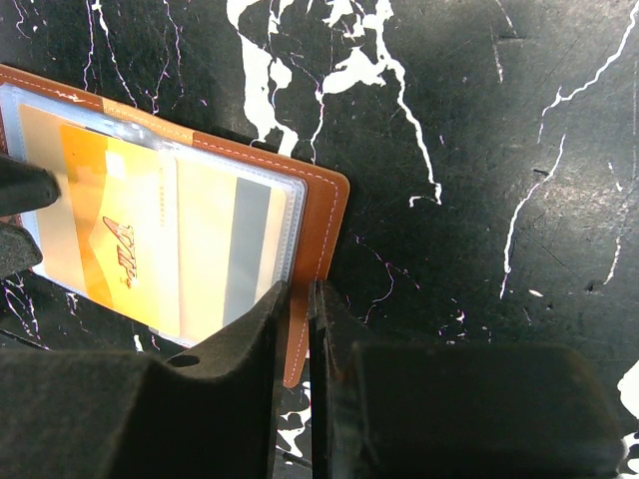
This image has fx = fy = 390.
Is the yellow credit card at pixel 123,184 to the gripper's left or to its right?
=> Left, as far as I can tell.
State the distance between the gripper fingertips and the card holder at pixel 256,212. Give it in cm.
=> That's about 3.3 cm.
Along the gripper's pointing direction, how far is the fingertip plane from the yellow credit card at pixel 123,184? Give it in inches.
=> 1.4 in or so.
